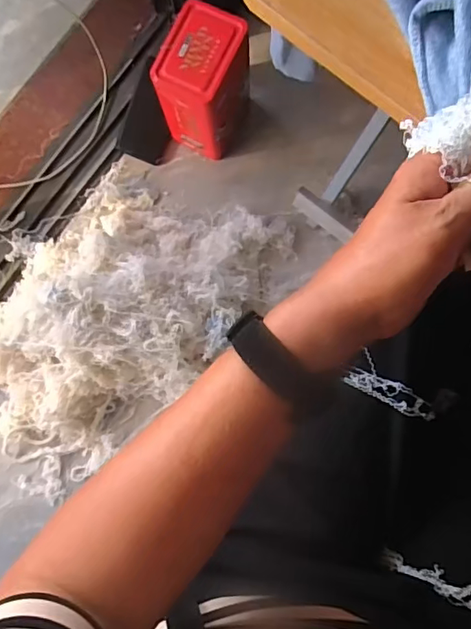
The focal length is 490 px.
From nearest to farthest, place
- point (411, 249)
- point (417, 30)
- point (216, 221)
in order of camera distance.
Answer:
point (411, 249) → point (417, 30) → point (216, 221)

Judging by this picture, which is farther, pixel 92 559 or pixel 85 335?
pixel 85 335

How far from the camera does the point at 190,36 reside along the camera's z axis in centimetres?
67.2

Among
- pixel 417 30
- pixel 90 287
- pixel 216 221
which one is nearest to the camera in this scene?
pixel 417 30

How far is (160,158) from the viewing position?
2.736 feet

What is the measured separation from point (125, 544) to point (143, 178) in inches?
27.27

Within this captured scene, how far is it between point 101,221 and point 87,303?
17.4cm

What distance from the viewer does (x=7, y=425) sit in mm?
793

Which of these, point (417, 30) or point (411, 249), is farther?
point (417, 30)

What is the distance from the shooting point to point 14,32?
858mm

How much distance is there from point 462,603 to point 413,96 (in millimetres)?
385

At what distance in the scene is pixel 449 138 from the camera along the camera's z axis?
236 millimetres

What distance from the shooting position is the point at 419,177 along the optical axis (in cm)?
23.9

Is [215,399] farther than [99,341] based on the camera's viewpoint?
No

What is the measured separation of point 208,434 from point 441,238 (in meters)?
0.146

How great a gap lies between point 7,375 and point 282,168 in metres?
0.545

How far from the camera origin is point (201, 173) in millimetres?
835

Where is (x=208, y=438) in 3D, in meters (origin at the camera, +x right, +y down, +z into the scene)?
(-0.014, 0.062, 0.244)

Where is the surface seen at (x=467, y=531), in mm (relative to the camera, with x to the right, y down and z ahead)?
(212, 198, 432)

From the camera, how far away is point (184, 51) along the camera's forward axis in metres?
0.669

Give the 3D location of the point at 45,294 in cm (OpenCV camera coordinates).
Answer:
(-26.5, -2.7, 70.7)

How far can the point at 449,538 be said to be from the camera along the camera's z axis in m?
0.422
